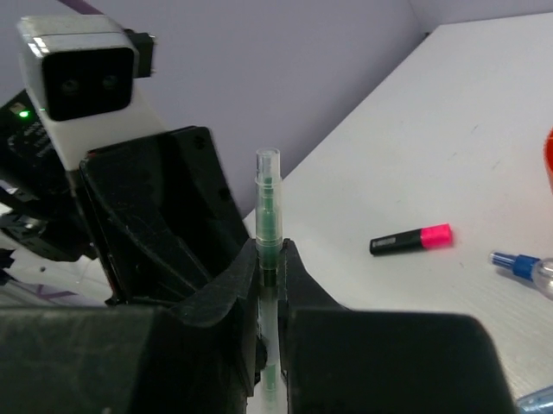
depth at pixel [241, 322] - 2.6in
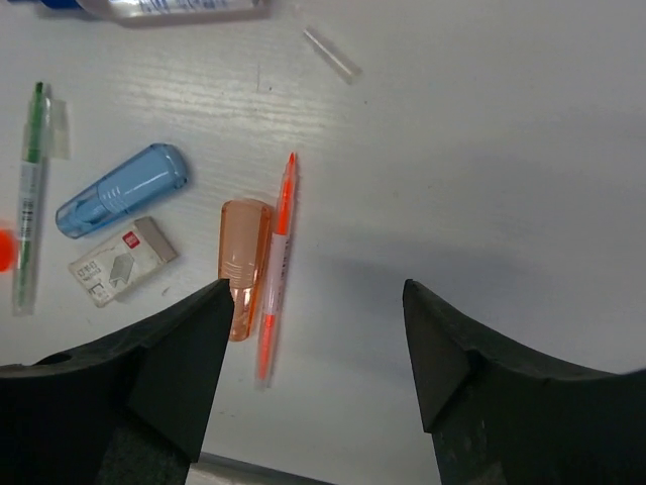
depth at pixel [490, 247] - 8.6in
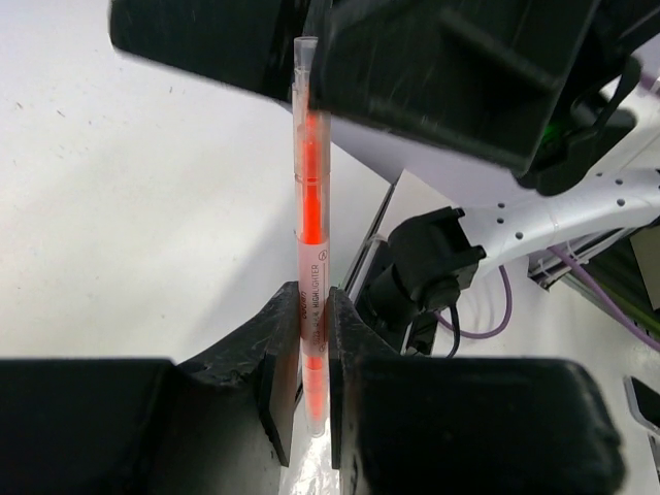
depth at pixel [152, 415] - 1.5in
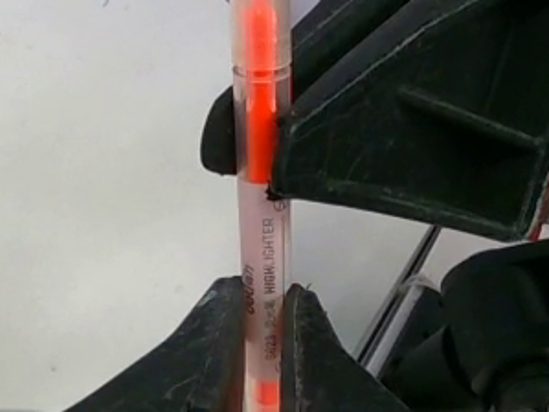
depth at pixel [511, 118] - 6.6in
